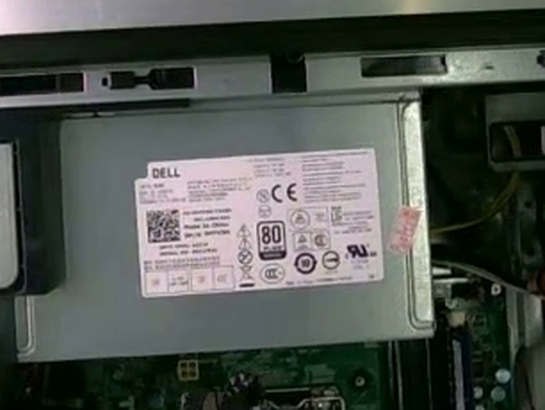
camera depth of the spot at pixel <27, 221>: 20.5 cm
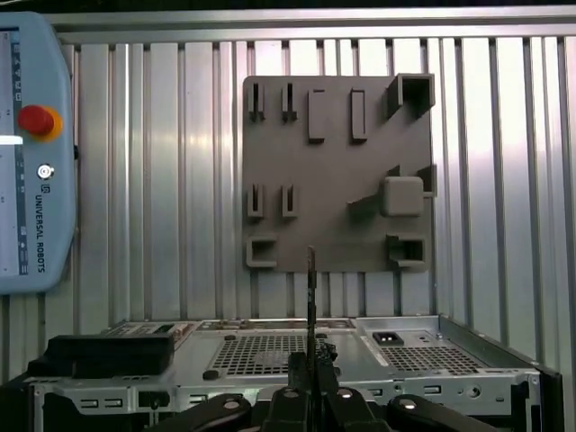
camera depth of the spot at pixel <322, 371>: 13.4 cm
